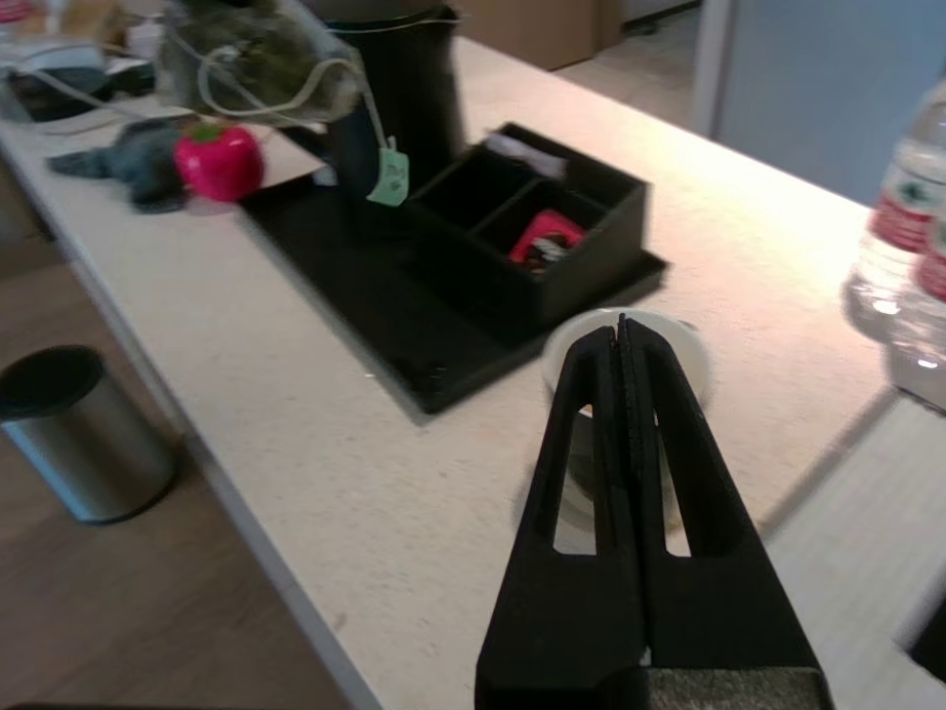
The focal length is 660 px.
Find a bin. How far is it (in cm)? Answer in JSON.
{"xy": [78, 432], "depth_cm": 128.8}
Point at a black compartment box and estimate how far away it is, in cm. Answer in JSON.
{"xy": [562, 271], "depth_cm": 47.5}
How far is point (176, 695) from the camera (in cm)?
115.8
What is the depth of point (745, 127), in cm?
184.9
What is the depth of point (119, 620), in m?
1.275
